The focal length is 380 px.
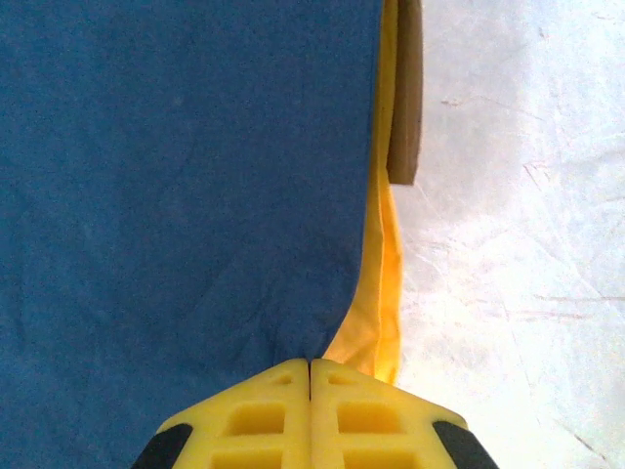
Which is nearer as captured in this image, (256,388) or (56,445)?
(256,388)

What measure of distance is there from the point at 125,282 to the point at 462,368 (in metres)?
0.117

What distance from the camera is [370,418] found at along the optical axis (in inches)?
2.80

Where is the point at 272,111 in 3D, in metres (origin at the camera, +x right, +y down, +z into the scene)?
(-0.010, -0.035, 0.109)

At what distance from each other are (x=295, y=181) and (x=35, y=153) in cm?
7.5

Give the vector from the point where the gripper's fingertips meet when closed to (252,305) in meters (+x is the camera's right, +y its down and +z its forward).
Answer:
(-0.017, -0.015, 0.020)

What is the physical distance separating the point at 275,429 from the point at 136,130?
3.46 inches

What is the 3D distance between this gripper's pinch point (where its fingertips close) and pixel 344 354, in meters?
0.016

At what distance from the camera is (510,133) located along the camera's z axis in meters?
0.125

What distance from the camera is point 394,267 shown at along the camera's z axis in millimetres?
112

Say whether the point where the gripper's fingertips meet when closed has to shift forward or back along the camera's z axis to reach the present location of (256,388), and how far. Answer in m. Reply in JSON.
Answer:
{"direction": "back", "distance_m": 0.018}

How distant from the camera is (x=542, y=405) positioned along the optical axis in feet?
0.468

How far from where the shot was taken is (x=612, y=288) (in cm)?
13.7

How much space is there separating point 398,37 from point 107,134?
3.42 inches

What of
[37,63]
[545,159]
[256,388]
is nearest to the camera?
[256,388]

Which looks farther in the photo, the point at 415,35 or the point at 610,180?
the point at 610,180

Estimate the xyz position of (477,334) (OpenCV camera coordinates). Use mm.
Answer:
(60, 35, 135)

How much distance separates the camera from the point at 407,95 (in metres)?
0.108

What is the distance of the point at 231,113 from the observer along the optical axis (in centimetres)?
10.9

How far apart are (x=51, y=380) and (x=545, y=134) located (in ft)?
0.584

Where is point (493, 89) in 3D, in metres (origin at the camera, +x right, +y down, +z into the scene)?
(0.060, -0.047, 0.122)

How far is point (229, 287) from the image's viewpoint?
11.4 centimetres

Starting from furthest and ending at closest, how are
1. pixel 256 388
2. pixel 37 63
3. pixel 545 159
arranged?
pixel 545 159 → pixel 37 63 → pixel 256 388

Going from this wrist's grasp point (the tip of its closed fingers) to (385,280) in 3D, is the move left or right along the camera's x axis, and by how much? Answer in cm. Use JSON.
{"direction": "right", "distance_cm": 2.2}

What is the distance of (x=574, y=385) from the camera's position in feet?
0.467

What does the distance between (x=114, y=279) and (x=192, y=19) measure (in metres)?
0.078
